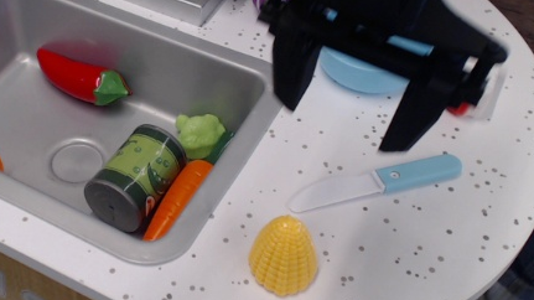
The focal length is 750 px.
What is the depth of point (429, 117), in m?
0.317
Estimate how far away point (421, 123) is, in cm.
32.2
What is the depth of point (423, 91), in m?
0.311
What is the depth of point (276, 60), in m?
0.341
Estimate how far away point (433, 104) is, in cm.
31.2
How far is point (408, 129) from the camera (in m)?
0.328
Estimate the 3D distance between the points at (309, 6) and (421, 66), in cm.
5.3
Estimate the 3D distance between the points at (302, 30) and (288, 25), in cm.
0.7
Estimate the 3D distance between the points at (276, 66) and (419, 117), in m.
0.066
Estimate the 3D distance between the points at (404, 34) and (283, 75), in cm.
6.2
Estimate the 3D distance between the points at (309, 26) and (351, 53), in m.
0.022
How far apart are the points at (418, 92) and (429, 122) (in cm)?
1.6
